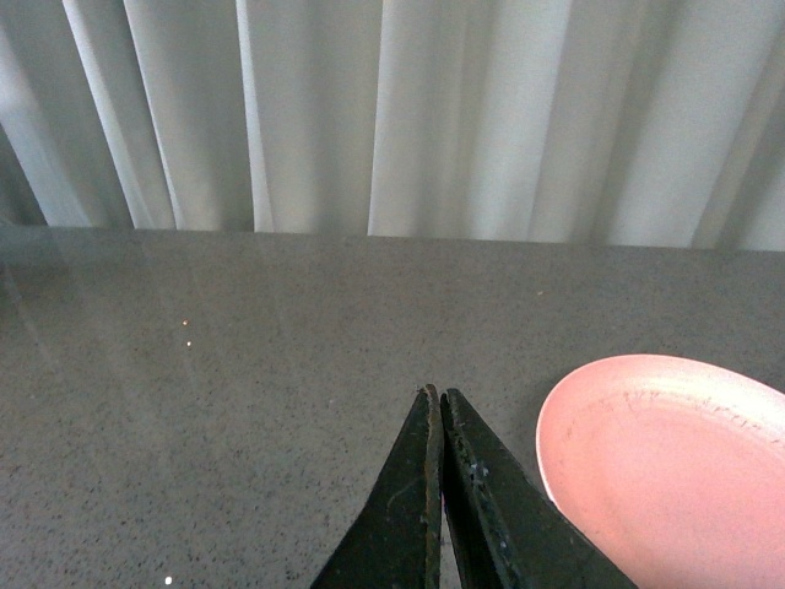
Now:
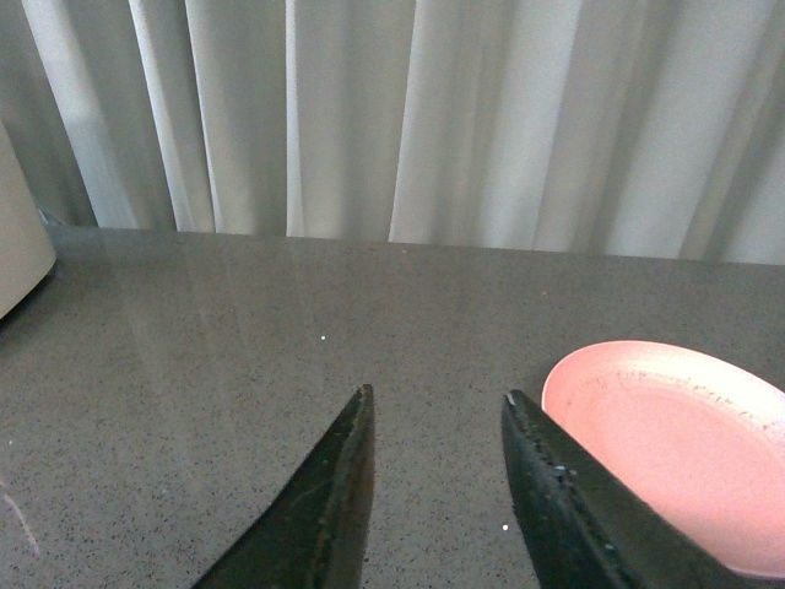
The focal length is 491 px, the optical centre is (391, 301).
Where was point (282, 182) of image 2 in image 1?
[247, 171]
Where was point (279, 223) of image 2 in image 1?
[246, 215]
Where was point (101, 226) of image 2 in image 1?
[49, 223]
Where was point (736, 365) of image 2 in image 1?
[762, 377]
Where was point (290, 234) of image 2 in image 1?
[258, 229]
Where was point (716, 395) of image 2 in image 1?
[742, 419]
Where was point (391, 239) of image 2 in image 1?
[371, 231]
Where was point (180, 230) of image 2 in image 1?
[137, 226]
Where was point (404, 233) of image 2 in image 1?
[384, 223]
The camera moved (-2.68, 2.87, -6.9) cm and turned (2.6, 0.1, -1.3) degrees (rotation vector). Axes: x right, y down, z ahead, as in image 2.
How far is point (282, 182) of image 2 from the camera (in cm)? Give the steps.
Same point in image 1: (247, 171)
Lens distortion: small
Corrected for the turn = (247, 171) rotated by (-2.6, -0.1, 1.3) degrees = (250, 191)
Parallax in x = 250 - 282 = -32 px
Pixels from centre = 250 - 391 = -141 px
Depth = (focal length · move right - pixels from centre · move ahead) / parallax = (491 · (-2.68) - (-141) · (-6.9)) / (-32) = (-1315.88 - 972.9) / (-32) = -2288.78 / (-32) = 71.5 cm
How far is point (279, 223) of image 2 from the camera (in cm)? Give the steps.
Same point in image 1: (246, 215)
Lens distortion: small
Corrected for the turn = (246, 215) rotated by (-2.6, -0.1, 1.3) degrees = (248, 235)
Parallax in x = 248 - 279 = -31 px
Pixels from centre = 248 - 391 = -143 px
Depth = (focal length · move right - pixels from centre · move ahead) / parallax = (491 · (-2.68) - (-143) · (-6.9)) / (-31) = (-1315.88 - 986.7) / (-31) = -2302.58 / (-31) = 74.3 cm
